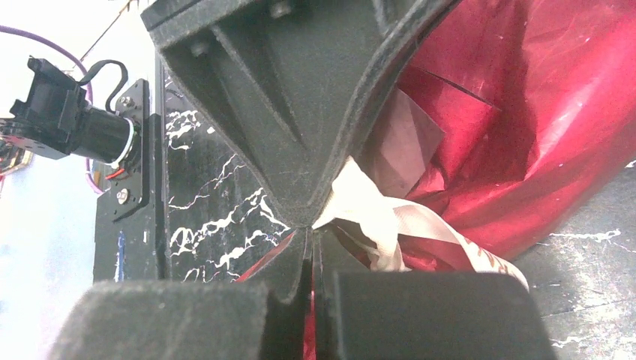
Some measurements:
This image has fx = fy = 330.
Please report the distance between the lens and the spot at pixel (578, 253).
15.3 cm
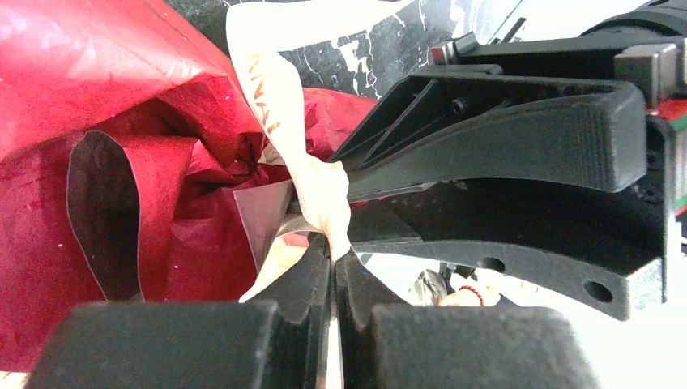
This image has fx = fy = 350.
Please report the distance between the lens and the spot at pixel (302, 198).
12.4 cm
